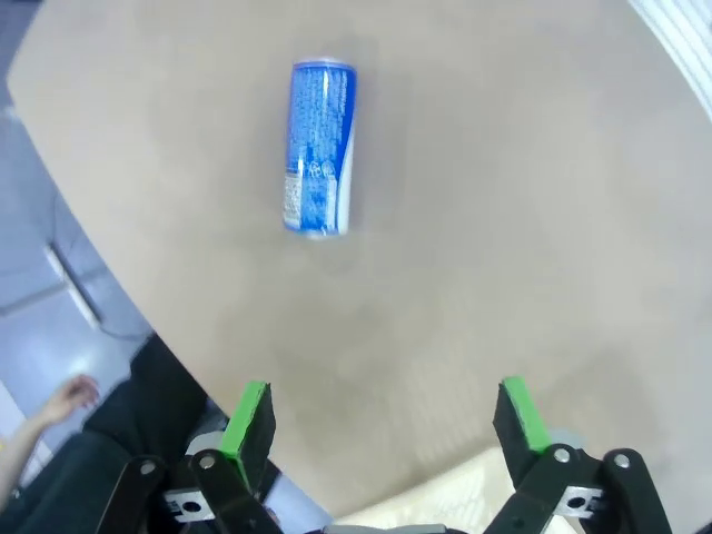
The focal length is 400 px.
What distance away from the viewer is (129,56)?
13.84 inches

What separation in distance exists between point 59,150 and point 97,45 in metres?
0.145

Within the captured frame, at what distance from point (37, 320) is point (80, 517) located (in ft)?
6.412

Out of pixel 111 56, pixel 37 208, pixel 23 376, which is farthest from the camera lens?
pixel 23 376

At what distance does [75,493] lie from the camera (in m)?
0.473

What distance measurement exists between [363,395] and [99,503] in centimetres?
50.2

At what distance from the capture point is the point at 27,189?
5.149 ft

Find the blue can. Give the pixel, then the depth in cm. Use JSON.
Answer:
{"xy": [320, 149], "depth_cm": 29.0}

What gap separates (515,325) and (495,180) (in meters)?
0.127

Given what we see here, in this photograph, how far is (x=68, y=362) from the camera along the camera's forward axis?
1808 millimetres

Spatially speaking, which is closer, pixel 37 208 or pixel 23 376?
pixel 37 208

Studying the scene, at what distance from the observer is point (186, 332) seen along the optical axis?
42.1 cm

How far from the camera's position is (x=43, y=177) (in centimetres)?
151.7

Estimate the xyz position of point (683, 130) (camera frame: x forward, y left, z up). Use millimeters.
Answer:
(252, -289, 126)

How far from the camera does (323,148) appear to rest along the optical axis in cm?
29.0

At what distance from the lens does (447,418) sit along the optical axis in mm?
373

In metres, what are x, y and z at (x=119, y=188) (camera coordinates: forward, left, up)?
(0.395, 0.265, 0.096)

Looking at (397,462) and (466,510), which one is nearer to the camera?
(466,510)
